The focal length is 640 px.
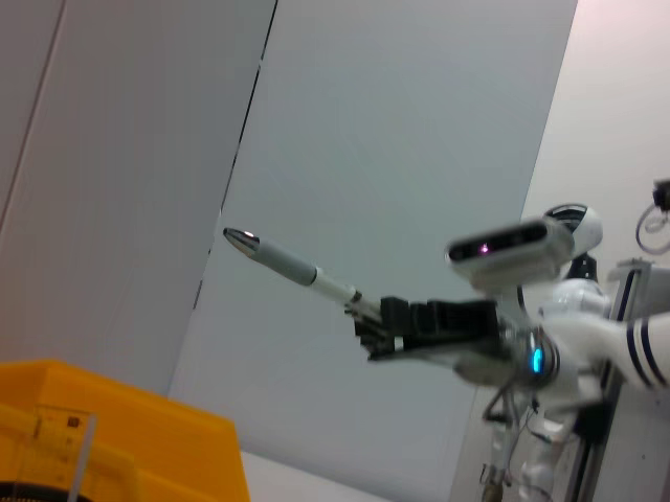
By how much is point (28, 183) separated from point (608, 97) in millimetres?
2470

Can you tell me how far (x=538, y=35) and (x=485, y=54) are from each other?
0.071m

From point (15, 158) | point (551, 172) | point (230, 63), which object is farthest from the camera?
point (551, 172)

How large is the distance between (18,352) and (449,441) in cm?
51.8

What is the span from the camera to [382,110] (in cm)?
87.9

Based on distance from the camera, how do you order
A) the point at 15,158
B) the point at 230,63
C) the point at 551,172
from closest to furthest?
the point at 15,158 < the point at 230,63 < the point at 551,172

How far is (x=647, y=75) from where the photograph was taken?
8.251 ft

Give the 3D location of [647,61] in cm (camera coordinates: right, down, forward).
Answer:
(125.2, -75.6, 252.2)

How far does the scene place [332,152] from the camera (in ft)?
2.918

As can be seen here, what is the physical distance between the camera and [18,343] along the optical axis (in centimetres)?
57.5

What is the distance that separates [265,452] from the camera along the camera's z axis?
34.16 inches

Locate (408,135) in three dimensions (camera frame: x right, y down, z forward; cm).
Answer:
(11.0, -16.1, 86.8)

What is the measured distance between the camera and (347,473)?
2.763 feet

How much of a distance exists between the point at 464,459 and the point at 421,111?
1.985m

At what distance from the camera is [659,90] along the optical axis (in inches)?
98.51

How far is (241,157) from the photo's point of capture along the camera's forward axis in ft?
3.009

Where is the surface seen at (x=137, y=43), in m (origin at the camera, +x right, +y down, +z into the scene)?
(-0.187, -0.208, 0.634)

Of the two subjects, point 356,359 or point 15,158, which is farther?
point 356,359

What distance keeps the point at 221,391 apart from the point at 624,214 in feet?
6.788

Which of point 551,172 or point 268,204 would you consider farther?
point 551,172

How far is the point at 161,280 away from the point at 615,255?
211.8cm

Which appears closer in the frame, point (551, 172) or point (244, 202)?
point (244, 202)

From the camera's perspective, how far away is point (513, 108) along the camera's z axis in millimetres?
842
